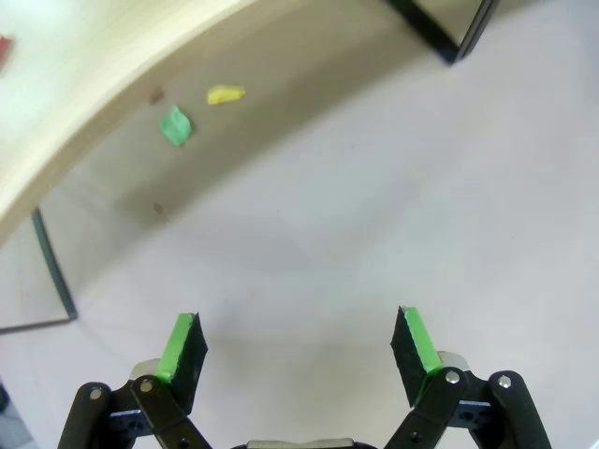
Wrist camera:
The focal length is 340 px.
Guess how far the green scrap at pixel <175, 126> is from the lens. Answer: approximately 24 cm
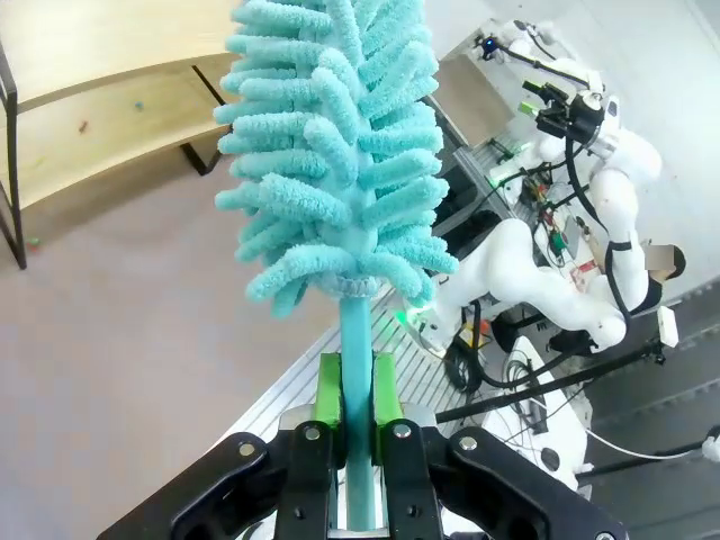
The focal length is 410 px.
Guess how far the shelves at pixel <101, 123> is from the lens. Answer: approximately 50 cm
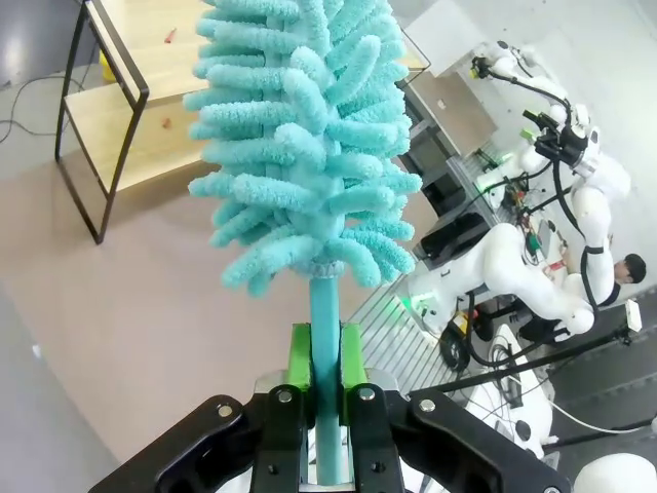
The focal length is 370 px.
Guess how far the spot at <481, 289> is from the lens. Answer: approximately 117 cm
